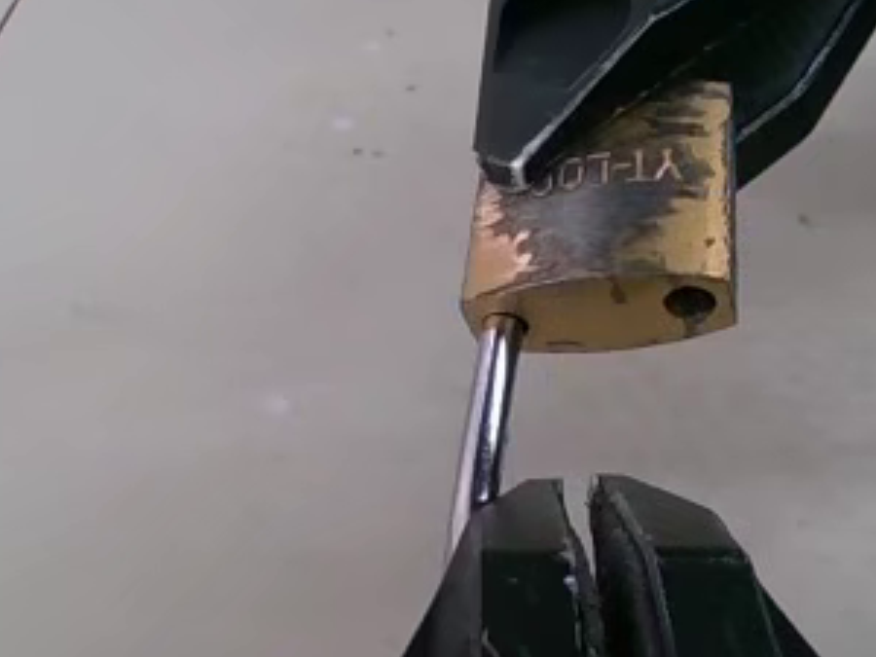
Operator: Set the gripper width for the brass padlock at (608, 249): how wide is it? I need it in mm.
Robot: 24 millimetres.
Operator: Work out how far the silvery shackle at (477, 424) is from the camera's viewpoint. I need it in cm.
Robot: 10.8 centimetres.
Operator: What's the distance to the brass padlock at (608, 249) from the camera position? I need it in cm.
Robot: 9.8 centimetres.
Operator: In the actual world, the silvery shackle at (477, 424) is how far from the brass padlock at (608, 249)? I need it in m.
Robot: 0.021 metres.
